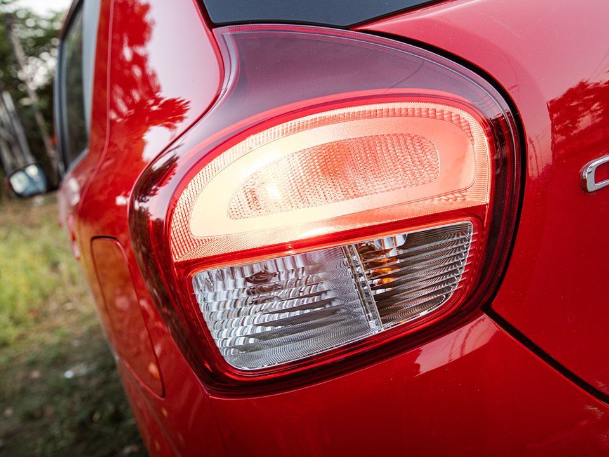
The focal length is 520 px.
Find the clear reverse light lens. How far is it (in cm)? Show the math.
Position in the image: (328, 295)
Edge pixels: (207, 324), (467, 259)
Size in the image = sqrt((467 - 207)**2 + (324 - 259)**2) = 268 px
Physical size ~ 23.2 cm
Distance from the camera = focal length * physical size / size in the image = 520 * 23.2 / 268 = 45.0 cm
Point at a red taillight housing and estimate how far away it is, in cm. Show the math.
Position in the image: (328, 205)
Edge pixels: (165, 315), (497, 94)
Size in the image = sqrt((497 - 165)**2 + (315 - 94)**2) = 399 px
Physical size ~ 33.5 cm
Distance from the camera = focal length * physical size / size in the image = 520 * 33.5 / 399 = 43.7 cm
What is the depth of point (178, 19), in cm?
52.2
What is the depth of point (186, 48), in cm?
51.2
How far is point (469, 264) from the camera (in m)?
0.45
